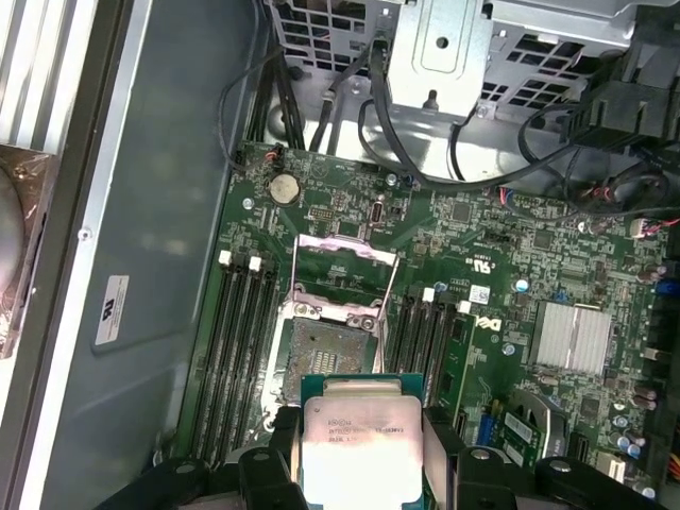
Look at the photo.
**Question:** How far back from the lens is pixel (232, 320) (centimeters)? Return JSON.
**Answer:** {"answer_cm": 28.8}

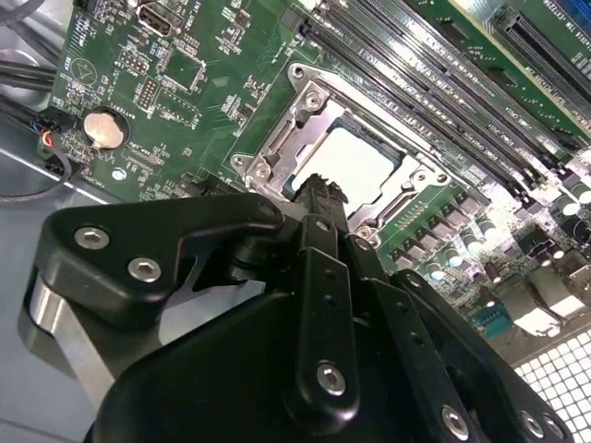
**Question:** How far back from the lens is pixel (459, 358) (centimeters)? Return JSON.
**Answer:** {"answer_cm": 9.5}

